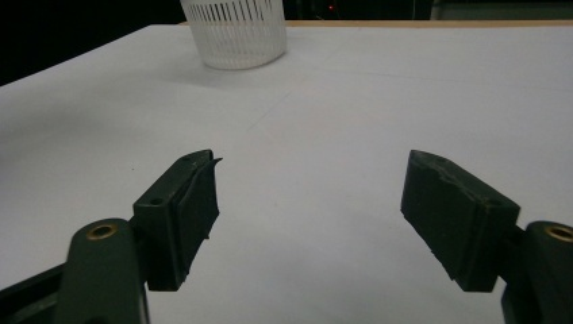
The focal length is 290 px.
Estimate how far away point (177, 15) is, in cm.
100.3
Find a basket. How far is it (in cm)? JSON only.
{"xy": [234, 34], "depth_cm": 33.7}
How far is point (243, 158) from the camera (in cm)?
23.4
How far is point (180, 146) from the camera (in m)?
0.261
